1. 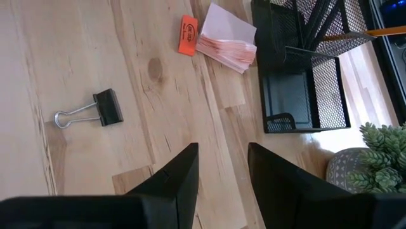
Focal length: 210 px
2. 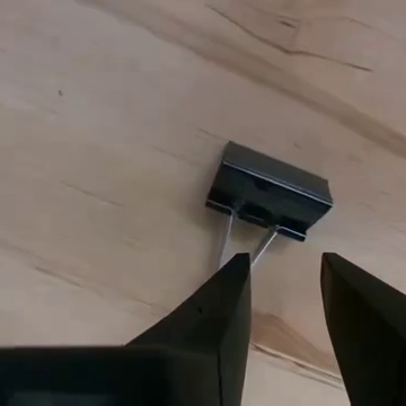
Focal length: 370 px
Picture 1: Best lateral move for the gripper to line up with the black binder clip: left.
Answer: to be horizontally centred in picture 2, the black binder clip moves left.
